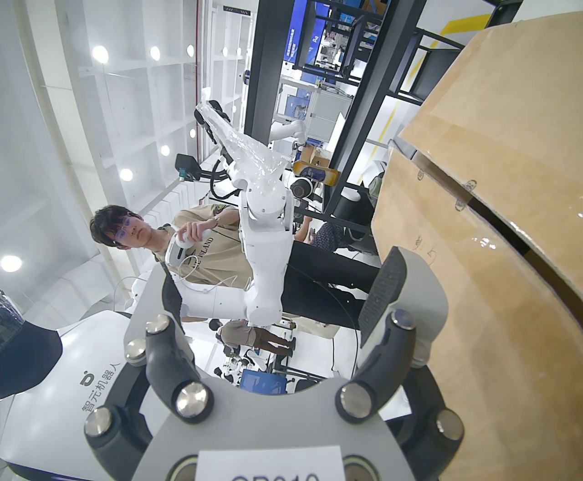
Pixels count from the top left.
Question: Who is nearer to the camera, the point at (402, 45) or the point at (473, 380)? Answer in a sentence.
Answer: The point at (402, 45) and the point at (473, 380) differ in depth, and the closer of them is the point at (473, 380).

Question: Who's closer to the camera, the point at (439, 62) or the point at (140, 319)? Answer in a sentence.
Answer: Of the point at (439, 62) and the point at (140, 319), nearest the camera position is the point at (140, 319).

Question: How far apart are the point at (462, 390) and the point at (473, 380) in real space, point to point (centimetres)? Answer in a sentence.
Answer: Measured point to point, the point at (462, 390) and the point at (473, 380) are 1 cm apart.

Question: Depth reading at the point at (431, 215) (centimetres)? Tell me briefly.
Answer: The point at (431, 215) sits 17 cm from the camera.

Question: please estimate depth for the point at (64, 92)
(Unit: centimetres) Answer in a sentence.
Answer: The point at (64, 92) appears at a camera distance of 238 cm.

